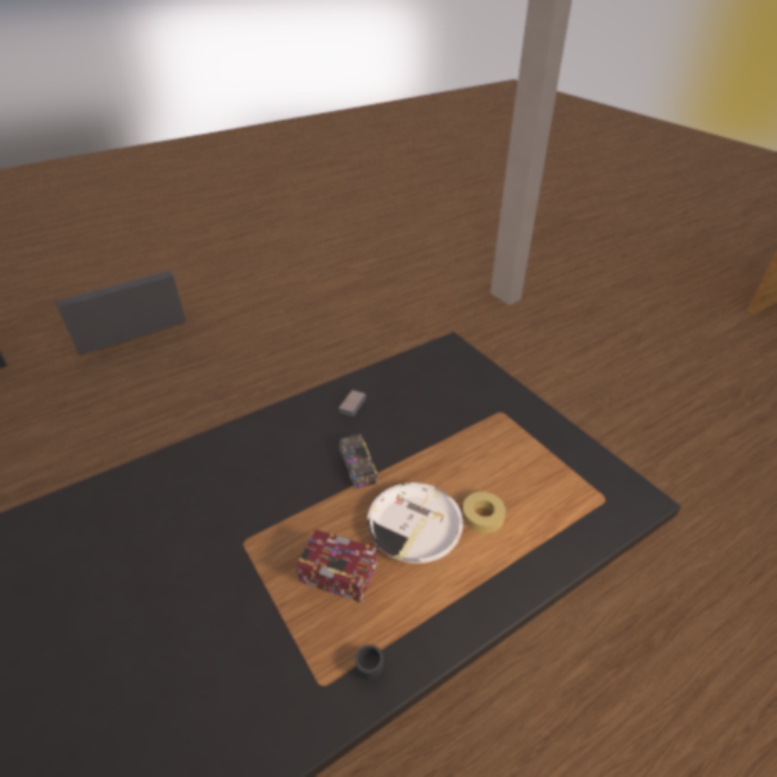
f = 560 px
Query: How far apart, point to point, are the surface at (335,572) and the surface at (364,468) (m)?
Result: approx. 0.202 m
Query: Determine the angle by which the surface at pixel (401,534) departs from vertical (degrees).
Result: approx. 90°
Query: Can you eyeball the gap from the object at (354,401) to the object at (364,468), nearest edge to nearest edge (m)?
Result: approx. 0.071 m
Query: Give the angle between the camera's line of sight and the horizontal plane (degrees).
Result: approx. 40°
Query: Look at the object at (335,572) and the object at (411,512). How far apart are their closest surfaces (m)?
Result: approx. 0.013 m
